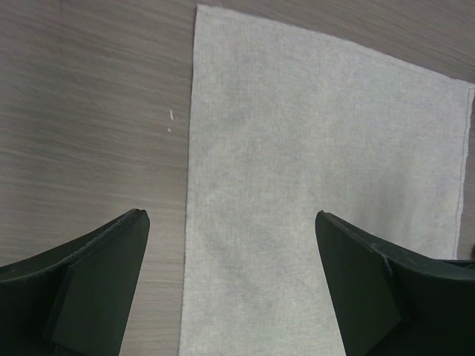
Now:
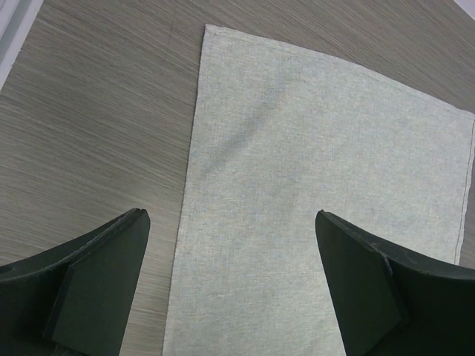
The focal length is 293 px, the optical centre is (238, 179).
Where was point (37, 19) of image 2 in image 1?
out of view
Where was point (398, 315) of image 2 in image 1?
on the gripper
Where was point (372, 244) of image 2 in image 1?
on the gripper
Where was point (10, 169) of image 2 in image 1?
out of view
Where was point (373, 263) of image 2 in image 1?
on the gripper
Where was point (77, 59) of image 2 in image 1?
out of view
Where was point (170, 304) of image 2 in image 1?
hidden
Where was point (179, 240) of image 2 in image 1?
hidden
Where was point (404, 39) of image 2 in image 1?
out of view
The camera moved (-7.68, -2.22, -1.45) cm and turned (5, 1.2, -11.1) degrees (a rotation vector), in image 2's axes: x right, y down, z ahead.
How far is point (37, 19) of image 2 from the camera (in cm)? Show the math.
Same point in image 1: out of view, so can't triangulate
Depth by eye ≈ 27.5 cm
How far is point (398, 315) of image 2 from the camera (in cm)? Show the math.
Same point in image 1: it moves with the camera, so can't triangulate
Depth by eye ≈ 7.5 cm
